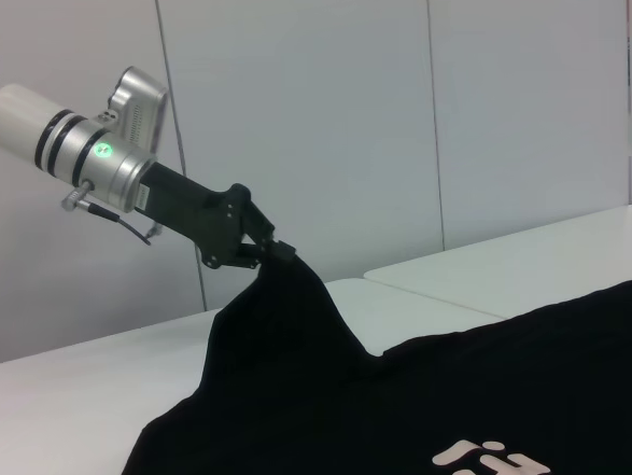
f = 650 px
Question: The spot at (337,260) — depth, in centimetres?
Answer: 97.7 cm from the camera.

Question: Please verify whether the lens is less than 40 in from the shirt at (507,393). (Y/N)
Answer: Y

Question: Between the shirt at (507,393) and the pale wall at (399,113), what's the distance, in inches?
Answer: Straight line: 22.5 in.

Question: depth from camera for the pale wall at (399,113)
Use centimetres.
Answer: Depth: 98.0 cm.

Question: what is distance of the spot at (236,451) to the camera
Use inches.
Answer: Around 17.6 in.

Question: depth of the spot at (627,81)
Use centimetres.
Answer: Its depth is about 113.8 cm.

